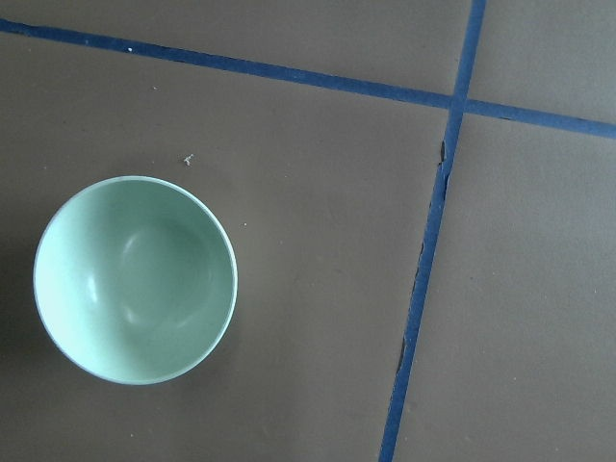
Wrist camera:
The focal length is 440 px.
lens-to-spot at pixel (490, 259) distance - 32.6 cm
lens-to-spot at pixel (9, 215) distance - 34.8 cm
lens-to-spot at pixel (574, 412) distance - 32.5 cm
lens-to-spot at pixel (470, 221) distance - 32.6 cm
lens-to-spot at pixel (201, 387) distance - 34.2 cm
